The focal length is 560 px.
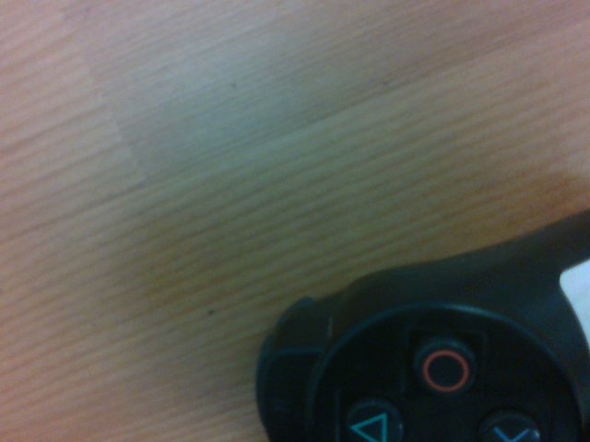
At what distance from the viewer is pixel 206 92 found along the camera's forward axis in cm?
13.7

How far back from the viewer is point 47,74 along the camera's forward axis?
13.5 centimetres

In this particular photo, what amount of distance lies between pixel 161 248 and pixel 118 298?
0.061ft

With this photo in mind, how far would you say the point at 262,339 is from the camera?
15.2cm

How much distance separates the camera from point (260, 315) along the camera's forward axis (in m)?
0.151

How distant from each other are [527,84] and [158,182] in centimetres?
9.4

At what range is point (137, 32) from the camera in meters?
0.133

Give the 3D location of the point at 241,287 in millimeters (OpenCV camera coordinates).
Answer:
(-14, 18, 149)

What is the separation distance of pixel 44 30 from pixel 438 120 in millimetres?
96

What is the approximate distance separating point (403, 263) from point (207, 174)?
0.056m

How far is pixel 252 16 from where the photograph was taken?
0.132 meters

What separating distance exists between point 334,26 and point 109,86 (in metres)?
0.056

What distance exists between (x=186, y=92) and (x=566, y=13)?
0.092 m

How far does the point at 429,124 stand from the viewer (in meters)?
0.139

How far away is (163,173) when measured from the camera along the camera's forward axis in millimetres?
141

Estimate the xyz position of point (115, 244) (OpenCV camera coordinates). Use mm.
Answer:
(-46, 6, 146)

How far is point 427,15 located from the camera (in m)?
0.133

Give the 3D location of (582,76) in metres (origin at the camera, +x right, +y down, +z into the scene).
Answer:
(0.070, -0.035, 0.136)
